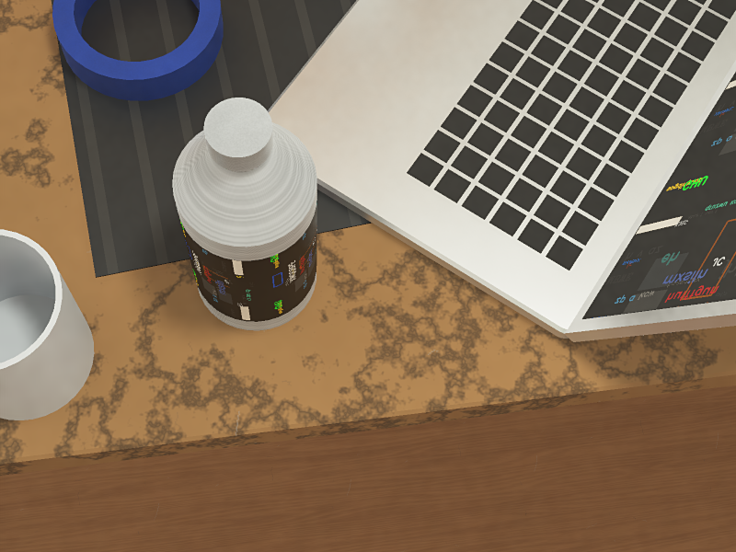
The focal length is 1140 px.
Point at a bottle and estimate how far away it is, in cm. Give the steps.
Position in the image: (248, 216)
Opposite edges: (178, 213), (316, 213)
Size in pixels = 316 − 178 = 138 px
Actual size ≈ 6.7 cm
Depth = focal length × actual size / size in pixels = 1140 × 6.7 / 138 = 55.3 cm
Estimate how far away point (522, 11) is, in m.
0.72
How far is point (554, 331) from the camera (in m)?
0.64
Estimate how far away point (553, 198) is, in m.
0.67
